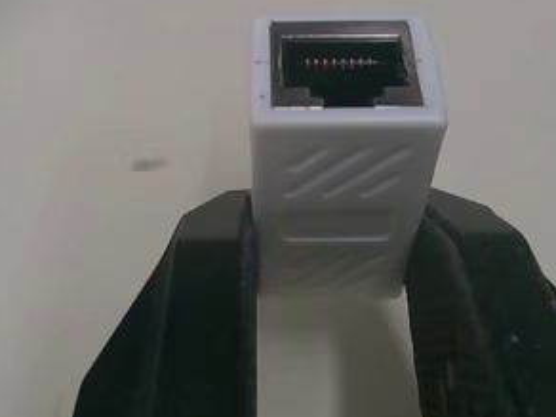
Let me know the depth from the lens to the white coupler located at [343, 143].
8.0 cm
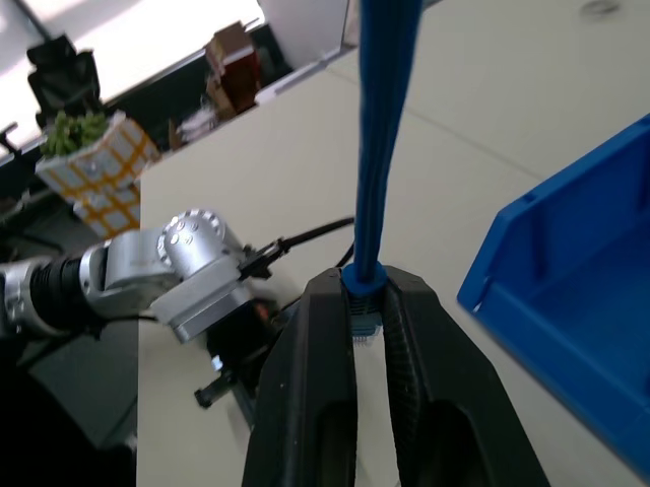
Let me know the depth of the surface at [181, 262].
25.1 cm
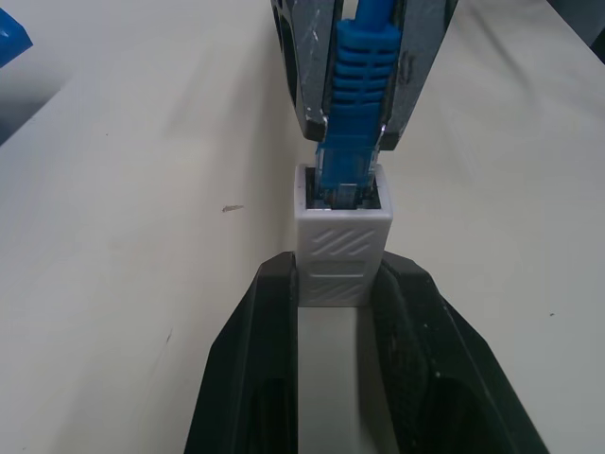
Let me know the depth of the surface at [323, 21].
6.0 cm
